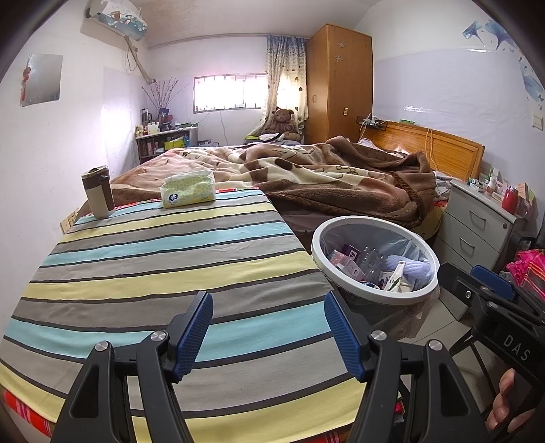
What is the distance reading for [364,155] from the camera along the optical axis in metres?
1.045

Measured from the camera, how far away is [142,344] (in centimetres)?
6.5

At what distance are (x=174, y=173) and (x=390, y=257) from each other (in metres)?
0.945

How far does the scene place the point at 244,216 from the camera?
423mm

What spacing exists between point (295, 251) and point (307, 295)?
0.092m

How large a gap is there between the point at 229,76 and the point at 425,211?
8.797 feet

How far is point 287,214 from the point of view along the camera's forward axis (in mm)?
644

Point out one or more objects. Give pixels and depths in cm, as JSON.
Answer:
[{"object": "striped tablecloth", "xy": [163, 265], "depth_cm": 28.6}]

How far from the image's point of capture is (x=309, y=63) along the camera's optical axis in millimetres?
1916

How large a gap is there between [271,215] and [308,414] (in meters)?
0.359

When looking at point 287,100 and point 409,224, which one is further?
point 287,100

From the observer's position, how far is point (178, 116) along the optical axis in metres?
2.203

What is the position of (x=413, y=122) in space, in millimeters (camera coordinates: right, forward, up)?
(1184, 1234, 972)

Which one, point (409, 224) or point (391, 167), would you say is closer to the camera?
point (409, 224)

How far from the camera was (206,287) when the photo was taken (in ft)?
0.834

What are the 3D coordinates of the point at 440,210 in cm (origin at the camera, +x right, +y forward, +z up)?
(82.3, 75.9, 14.0)

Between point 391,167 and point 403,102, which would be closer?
point 391,167

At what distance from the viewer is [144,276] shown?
261 millimetres
